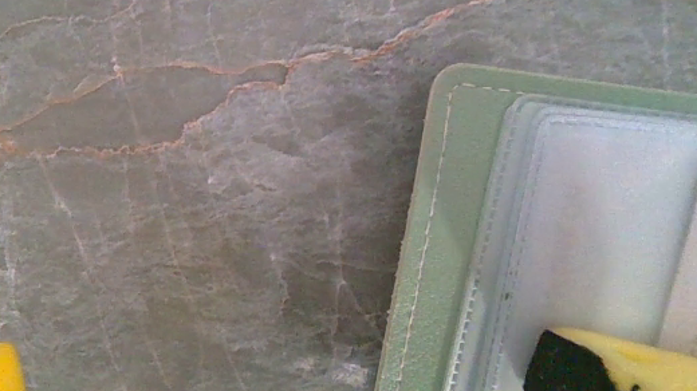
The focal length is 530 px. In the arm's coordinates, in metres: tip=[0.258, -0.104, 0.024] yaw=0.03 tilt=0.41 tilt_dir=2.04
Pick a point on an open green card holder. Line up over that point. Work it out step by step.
Open green card holder: at (424, 279)
Where the gripper would land: (293, 319)
Offset right in the picture ~ 0.026 m
Offset up in the picture ~ 0.011 m
Picture right, in the arm's axes = (cos(yaw), sin(yaw)) = (cos(0.03), sin(0.03)) = (1.000, 0.030)
Picture up, in the arm's axes = (-sin(yaw), cos(yaw)) = (-0.030, 1.000)
Move = offset right * picture right + offset up * picture up = 0.026 * (1.000, 0.030) + 0.011 * (-0.030, 1.000) = (0.026, 0.012) m
Goal = tip + move = (0.258, -0.104) + (0.026, 0.012) = (0.284, -0.092) m
Length of the move = sqrt(0.026**2 + 0.012**2) = 0.029 m
Lined up already (within 0.02 m)? 0.029 >= 0.02, so no
